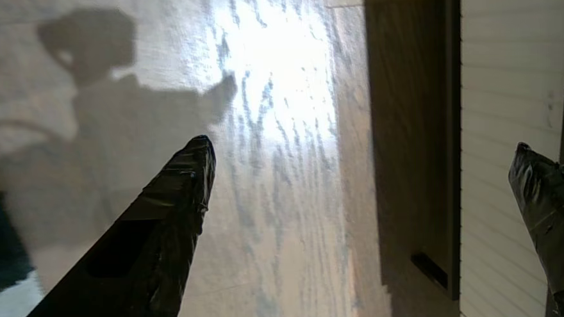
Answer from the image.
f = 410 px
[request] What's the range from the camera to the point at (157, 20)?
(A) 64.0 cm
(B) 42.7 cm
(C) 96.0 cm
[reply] B
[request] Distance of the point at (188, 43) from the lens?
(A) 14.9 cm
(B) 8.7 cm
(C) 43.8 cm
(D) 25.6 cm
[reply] C
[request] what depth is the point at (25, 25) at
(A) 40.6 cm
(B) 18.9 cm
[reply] A
